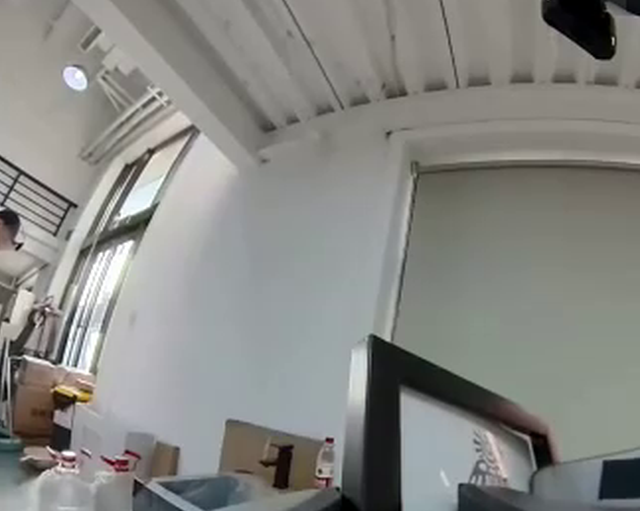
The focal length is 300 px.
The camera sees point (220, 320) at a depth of 174.7 centimeters.
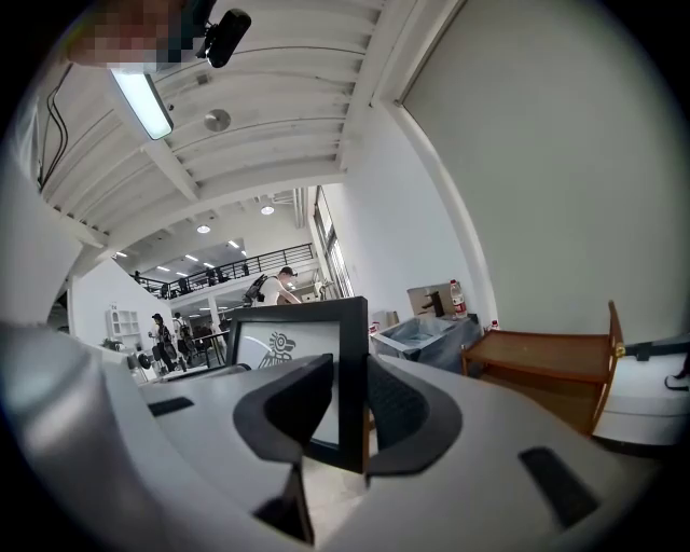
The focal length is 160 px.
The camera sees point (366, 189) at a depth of 176.1 centimeters.
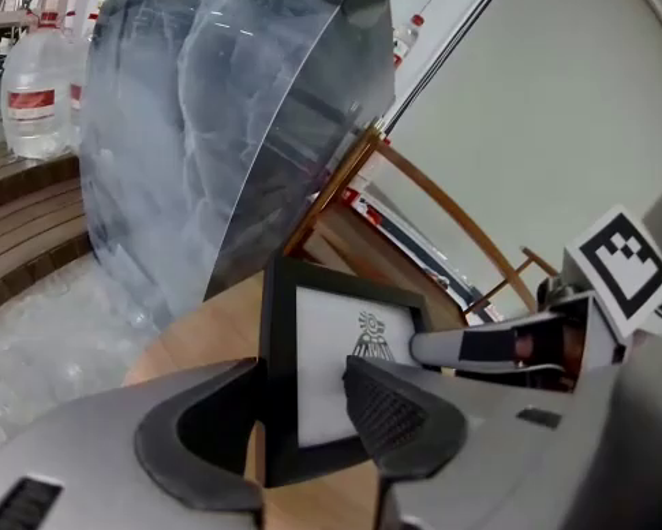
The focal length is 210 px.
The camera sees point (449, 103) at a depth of 59.9 centimeters.
